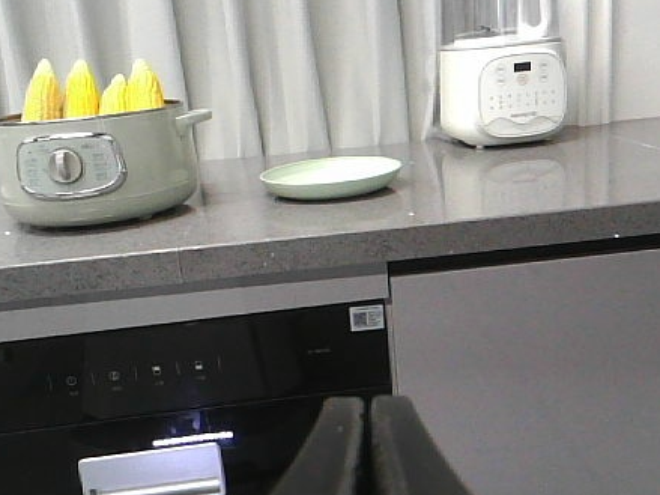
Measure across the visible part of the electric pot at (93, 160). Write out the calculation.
Actual size ≈ 12.6 cm
Edge pixels: (89, 118), (99, 223)
Apparent size = √((99 - 89)² + (223 - 118)²) = 105 px
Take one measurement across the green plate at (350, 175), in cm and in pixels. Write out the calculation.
Actual size ≈ 17.6 cm
Edge pixels: (266, 184), (397, 171)
Apparent size = √((397 - 266)² + (184 - 171)²) = 132 px
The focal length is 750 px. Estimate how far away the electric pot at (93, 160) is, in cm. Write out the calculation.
Depth = focal length · actual size / apparent size = 750 · 12.6 / 105 = 90.0 cm
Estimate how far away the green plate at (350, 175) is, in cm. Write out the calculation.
Depth = focal length · actual size / apparent size = 750 · 17.6 / 132 = 100.0 cm
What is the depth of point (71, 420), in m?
0.881
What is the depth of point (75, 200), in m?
0.892
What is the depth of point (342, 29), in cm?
135.8
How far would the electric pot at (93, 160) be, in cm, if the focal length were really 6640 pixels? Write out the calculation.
Depth = focal length · actual size / apparent size = 6640 · 12.6 / 105 = 796.8 cm
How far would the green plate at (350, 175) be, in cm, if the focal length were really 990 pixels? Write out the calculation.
Depth = focal length · actual size / apparent size = 990 · 17.6 / 132 = 132.0 cm
